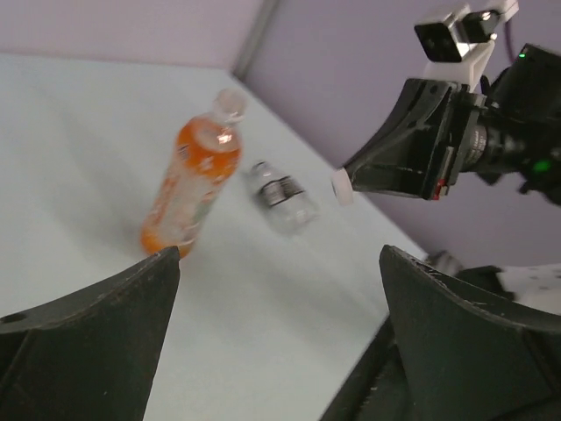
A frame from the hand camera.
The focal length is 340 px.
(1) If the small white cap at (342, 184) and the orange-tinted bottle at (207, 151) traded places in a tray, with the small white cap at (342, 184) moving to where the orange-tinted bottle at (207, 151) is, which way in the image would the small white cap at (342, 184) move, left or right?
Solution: Left
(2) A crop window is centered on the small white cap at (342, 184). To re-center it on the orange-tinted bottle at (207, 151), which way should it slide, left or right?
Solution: Left
